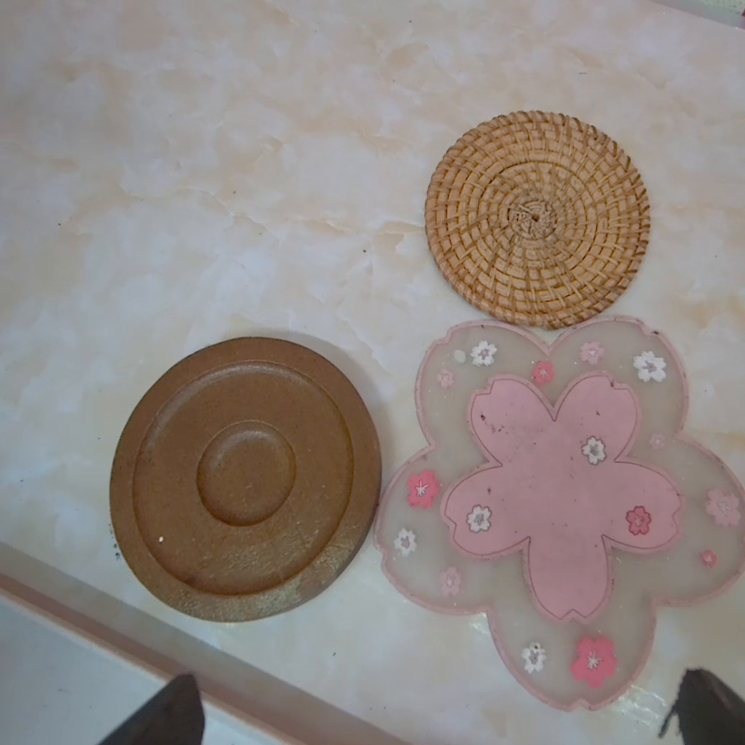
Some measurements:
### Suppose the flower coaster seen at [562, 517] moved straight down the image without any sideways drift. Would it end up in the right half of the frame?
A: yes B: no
A

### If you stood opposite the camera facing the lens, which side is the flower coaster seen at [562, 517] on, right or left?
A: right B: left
B

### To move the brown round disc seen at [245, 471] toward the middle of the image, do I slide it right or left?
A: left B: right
B

